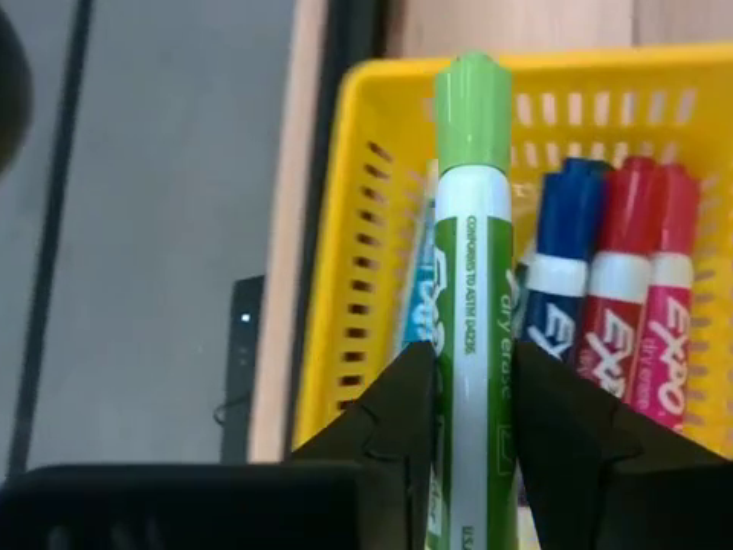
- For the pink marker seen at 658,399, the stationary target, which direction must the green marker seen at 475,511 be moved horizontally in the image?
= right
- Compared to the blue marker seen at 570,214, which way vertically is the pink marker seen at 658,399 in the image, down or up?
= down
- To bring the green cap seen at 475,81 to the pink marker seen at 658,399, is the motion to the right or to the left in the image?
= right
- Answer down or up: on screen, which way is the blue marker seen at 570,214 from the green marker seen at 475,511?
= up
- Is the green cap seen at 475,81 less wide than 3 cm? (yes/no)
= yes
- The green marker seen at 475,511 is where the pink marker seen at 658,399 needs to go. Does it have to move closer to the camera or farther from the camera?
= closer
